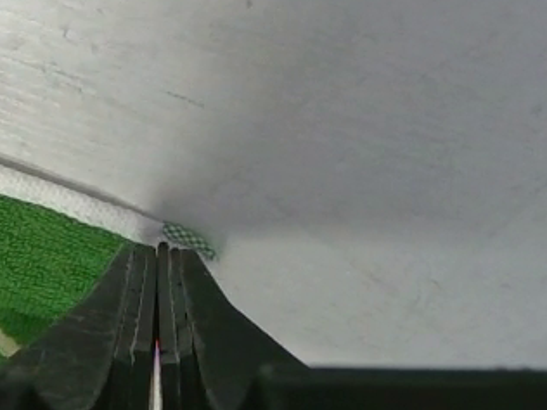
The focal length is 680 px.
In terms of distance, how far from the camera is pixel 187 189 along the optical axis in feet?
0.487

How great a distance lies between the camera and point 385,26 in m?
0.123

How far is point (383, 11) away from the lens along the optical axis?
4.77 inches

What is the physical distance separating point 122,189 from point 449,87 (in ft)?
0.229

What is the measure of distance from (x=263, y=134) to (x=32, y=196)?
5.4cm

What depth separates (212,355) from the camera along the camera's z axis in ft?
0.278

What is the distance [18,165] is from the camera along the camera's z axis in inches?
5.60

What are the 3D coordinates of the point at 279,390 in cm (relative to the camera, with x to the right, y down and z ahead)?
(0.0, 0.9, 3.6)

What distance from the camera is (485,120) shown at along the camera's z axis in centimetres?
13.9

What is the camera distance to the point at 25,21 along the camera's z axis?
0.119m

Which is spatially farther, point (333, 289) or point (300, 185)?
point (333, 289)

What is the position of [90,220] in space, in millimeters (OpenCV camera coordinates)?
(-42, 4, 153)

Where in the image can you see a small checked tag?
[196,243]

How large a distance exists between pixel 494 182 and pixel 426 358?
6.3 centimetres

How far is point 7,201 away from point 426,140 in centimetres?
9.1

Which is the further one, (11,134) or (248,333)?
(11,134)

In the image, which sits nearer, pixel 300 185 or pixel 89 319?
pixel 89 319

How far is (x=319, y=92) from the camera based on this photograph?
0.434ft
